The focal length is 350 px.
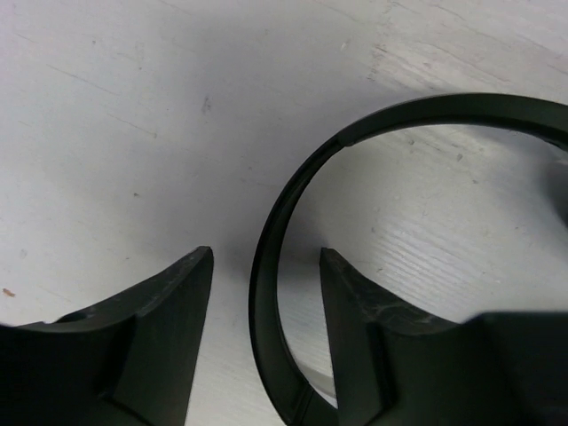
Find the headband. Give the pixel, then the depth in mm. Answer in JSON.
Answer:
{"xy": [264, 294], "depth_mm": 158}

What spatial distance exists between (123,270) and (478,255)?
161 millimetres

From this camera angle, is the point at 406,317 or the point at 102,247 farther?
the point at 102,247

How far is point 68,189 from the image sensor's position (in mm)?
160

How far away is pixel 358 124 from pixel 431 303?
0.09m

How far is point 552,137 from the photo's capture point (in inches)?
4.60

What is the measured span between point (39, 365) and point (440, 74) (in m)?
0.14

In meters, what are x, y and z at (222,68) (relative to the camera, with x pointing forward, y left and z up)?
(0.132, 0.021, 0.056)

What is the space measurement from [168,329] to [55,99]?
0.12 metres

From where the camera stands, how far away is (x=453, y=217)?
0.452 ft

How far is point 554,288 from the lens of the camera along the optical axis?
0.14 metres

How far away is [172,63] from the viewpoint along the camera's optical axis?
0.442 ft

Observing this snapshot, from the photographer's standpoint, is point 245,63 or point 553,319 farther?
point 245,63

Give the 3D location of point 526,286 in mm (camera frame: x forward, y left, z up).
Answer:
(142, -103, -29)

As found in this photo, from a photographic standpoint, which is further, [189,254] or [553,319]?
[189,254]

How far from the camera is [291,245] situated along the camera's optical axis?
0.500ft

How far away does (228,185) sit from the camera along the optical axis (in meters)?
0.15

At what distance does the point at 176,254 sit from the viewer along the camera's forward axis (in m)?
0.16
